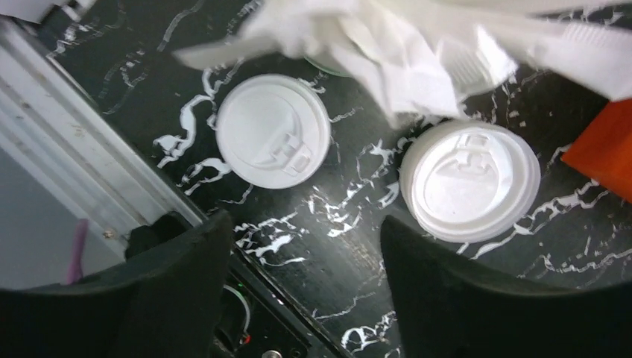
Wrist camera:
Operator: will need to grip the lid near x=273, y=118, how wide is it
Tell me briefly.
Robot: About 87 millimeters across.
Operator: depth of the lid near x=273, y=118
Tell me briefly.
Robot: Maybe 243 millimeters.
